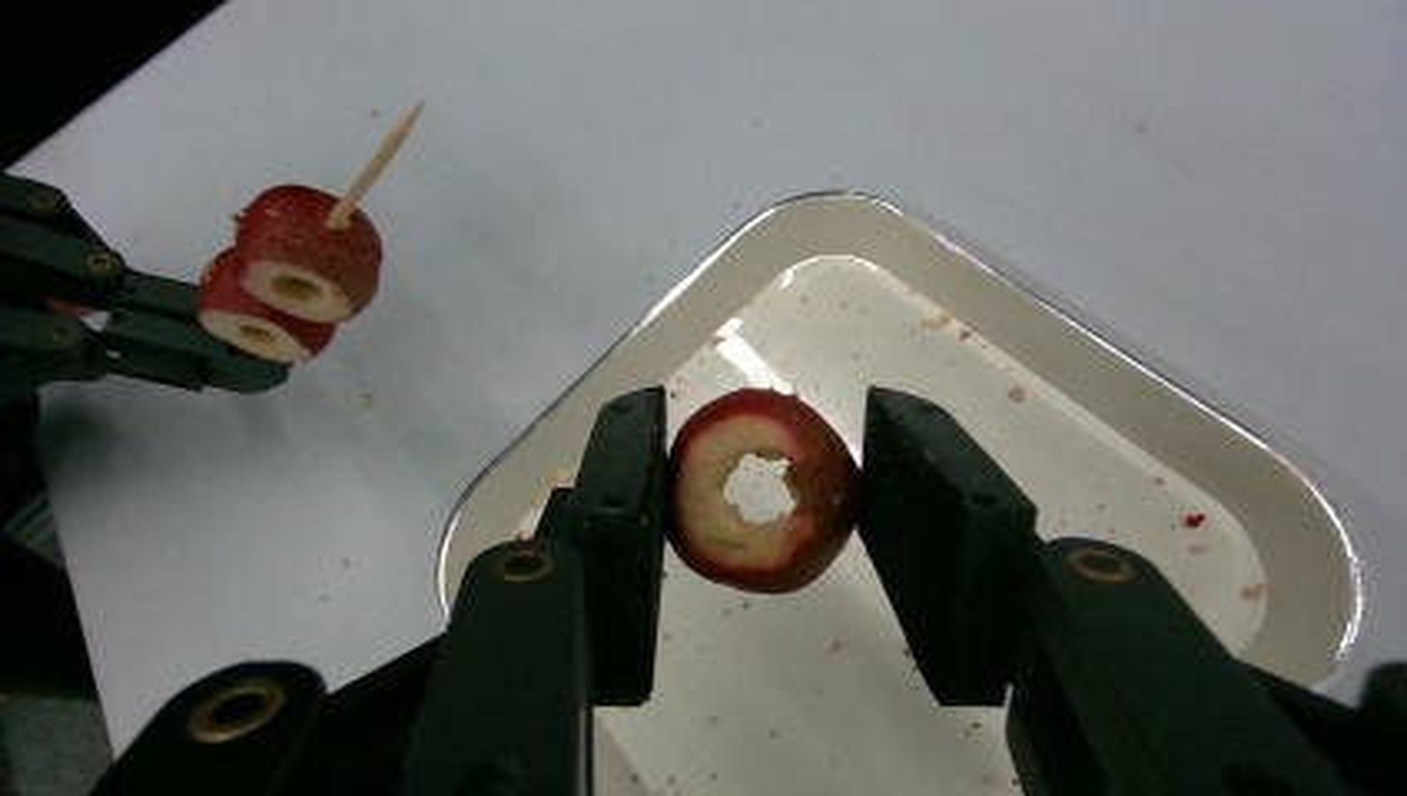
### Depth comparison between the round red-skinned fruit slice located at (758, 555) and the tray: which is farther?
tray

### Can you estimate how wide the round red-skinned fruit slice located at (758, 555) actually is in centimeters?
2.2

